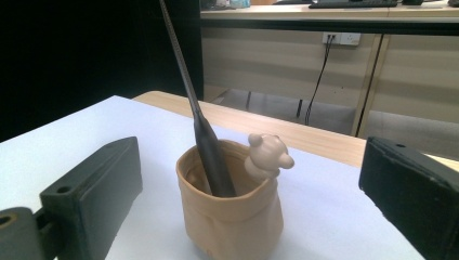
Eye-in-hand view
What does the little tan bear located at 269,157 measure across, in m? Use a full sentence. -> Edge to edge, the little tan bear located at 269,157 spans 0.033 m.
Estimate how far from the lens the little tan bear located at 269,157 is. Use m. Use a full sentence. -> The distance between the lens and the little tan bear located at 269,157 is 0.158 m.
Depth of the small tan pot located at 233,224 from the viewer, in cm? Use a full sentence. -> The estimated depth of the small tan pot located at 233,224 from the camera is 15.7 cm.
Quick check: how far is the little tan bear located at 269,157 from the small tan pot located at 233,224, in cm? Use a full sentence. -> Going straight from the little tan bear located at 269,157 to the small tan pot located at 233,224 covers 5.1 cm.
